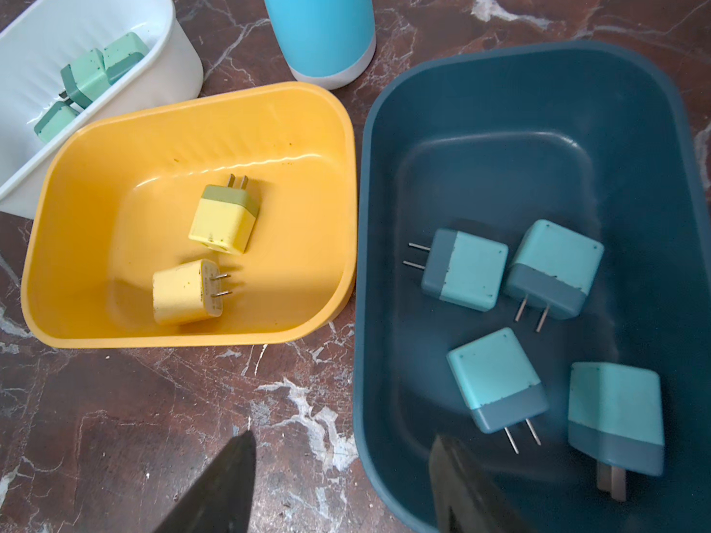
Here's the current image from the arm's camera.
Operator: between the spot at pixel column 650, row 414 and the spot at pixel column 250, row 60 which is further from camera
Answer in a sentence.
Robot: Seen from the camera, of the spot at pixel column 650, row 414 and the spot at pixel column 250, row 60 the further one is the spot at pixel column 250, row 60.
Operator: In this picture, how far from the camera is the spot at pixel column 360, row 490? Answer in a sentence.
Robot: The distance from the camera to the spot at pixel column 360, row 490 is 8.6 inches.
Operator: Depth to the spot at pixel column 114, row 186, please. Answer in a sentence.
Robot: In camera coordinates, the spot at pixel column 114, row 186 has a depth of 11.2 inches.
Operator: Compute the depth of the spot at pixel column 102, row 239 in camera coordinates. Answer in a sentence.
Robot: The depth of the spot at pixel column 102, row 239 is 10.9 inches.
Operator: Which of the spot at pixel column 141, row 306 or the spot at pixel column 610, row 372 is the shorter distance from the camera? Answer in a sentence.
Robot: When the spot at pixel column 141, row 306 and the spot at pixel column 610, row 372 are compared by distance to the camera, the closer is the spot at pixel column 610, row 372.
